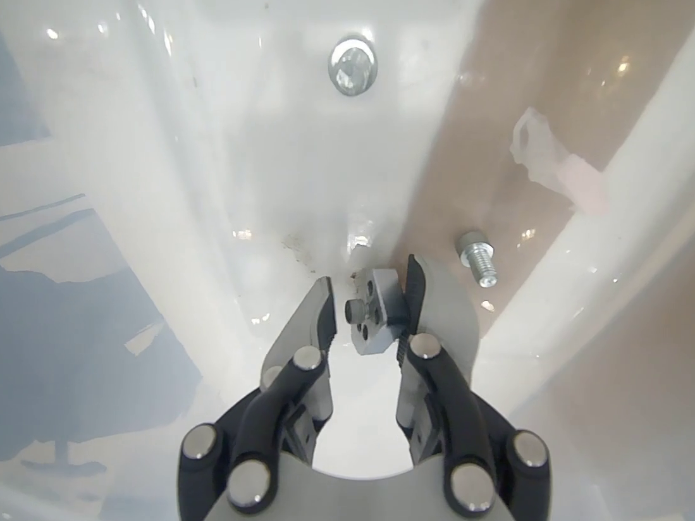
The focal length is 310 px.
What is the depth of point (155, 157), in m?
0.094
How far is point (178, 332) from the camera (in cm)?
15.8
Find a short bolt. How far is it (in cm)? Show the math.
Location: (477, 257)
Edges: (467, 266), (493, 249)
Apparent span = sqrt((493 - 467)**2 + (266 - 249)**2) = 31 px
Real span ~ 1.2 cm
Depth = focal length * real span / apparent span = 310 * 1.2 / 31 = 12.0 cm
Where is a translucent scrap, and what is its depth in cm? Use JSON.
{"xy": [553, 161], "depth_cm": 10.0}
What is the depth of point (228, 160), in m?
0.098
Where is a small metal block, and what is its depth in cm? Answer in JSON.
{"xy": [373, 325], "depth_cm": 11.7}
